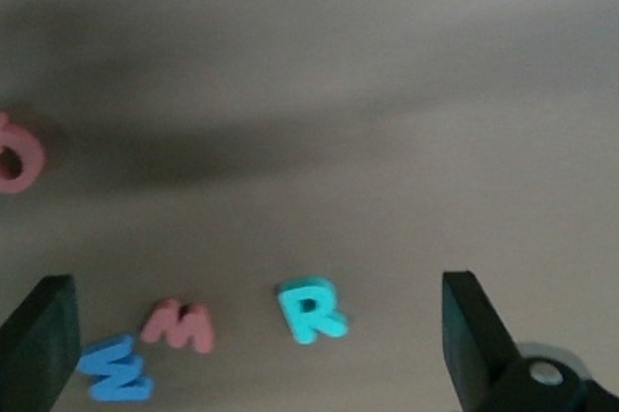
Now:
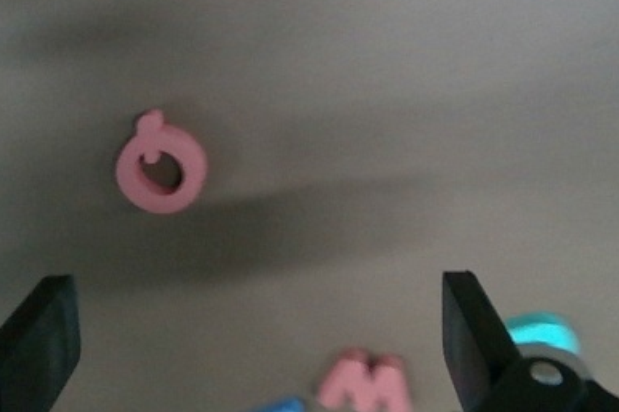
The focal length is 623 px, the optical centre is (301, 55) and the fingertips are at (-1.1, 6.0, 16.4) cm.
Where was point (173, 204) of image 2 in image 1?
[18, 185]
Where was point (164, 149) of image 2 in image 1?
[7, 145]
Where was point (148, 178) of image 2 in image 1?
out of view
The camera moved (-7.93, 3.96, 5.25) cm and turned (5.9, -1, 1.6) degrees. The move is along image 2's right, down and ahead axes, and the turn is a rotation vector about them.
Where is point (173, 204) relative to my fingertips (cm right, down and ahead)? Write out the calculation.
Same point in image 1: (18, 185)
Lens distortion: small
With the camera's turn undone = (18, 185) rotated by (-5.9, 1, -1.6) degrees = (28, 260)
Disparity in x = 28 − 173 = -145 px
Pixels from centre = 28 − 301 = -273 px
Depth = (focal length × move right − pixels from centre × move ahead) ÷ disparity = (623 × (-7.93) − (-273) × 5.25) ÷ (-145) = (-4940.39 − (-1433.25)) ÷ (-145) = -3507.14 ÷ (-145) = 24.2 cm
Right of the camera = (x − centre x) × depth ÷ focal length = (173 − 301) × 24.2 ÷ 623 = -5.0 cm
Down from the camera = (y − centre y) × depth ÷ focal length = (204 − 55) × 24.2 ÷ 623 = 5.8 cm
From the fingertips = (right, down, depth) − fingertips = (-5.0, 5.8, 24.2) − (-1.1, 6.0, 16.4) = (-3.9, -0.2, 7.8) cm
Between the fingers? no
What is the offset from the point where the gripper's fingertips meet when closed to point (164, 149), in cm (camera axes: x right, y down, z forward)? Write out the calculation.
Same point in image 1: (7, 145)
Lens distortion: small
With the camera's turn undone = (7, 145) rotated by (-5.9, 1, -1.6) degrees = (18, 219)
Disparity in x = 18 − 164 = -146 px
Pixels from centre = 18 − 301 = -283 px
Depth = (focal length × move right − pixels from centre × move ahead) ÷ disparity = (623 × (-7.93) − (-283) × 5.25) ÷ (-146) = (-4940.39 − (-1485.75)) ÷ (-146) = -3454.64 ÷ (-146) = 23.7 cm
Right of the camera = (x − centre x) × depth ÷ focal length = (164 − 301) × 23.7 ÷ 623 = -5.2 cm
Down from the camera = (y − centre y) × depth ÷ focal length = (149 − 55) × 23.7 ÷ 623 = 3.6 cm
From the fingertips = (right, down, depth) − fingertips = (-5.2, 3.6, 23.7) − (-1.1, 6.0, 16.4) = (-4.1, -2.4, 7.3) cm
Between the fingers? no
